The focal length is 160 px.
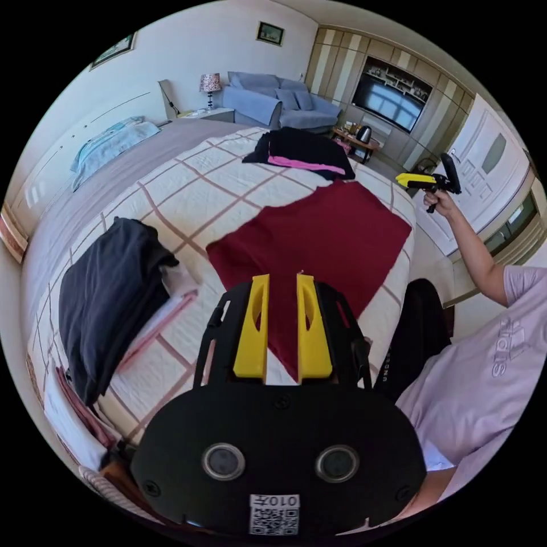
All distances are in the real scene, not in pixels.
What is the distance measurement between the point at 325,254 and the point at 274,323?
18.3cm

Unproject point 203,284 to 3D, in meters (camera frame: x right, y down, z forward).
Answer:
(-0.139, 0.009, 0.290)

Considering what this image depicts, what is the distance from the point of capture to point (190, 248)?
1.049ft

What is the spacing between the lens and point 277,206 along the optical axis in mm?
384

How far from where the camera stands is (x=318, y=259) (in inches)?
12.90

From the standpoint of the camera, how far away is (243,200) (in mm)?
401

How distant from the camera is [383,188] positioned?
0.54m

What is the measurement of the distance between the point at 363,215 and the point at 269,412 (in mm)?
501

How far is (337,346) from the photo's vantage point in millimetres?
70

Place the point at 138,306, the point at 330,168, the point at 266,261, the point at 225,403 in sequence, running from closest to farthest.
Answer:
1. the point at 225,403
2. the point at 138,306
3. the point at 266,261
4. the point at 330,168

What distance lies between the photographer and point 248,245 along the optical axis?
0.32 metres

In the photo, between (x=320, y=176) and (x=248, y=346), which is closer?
(x=248, y=346)

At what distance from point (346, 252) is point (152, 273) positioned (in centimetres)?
36.6

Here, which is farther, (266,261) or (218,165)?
(218,165)

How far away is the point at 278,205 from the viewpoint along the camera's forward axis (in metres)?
0.41

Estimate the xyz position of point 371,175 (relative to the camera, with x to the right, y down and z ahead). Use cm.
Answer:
(45.5, -49.0, 57.6)

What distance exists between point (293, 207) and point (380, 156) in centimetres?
347.1

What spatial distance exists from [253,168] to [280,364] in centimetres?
58.7

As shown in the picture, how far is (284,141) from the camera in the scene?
505 millimetres

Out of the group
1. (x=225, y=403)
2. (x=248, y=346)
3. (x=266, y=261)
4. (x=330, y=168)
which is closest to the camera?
(x=225, y=403)

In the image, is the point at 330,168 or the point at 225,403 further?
the point at 330,168

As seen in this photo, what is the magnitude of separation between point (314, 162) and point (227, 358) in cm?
66.2

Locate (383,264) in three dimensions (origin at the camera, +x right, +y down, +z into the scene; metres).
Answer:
(0.268, -0.037, 0.341)
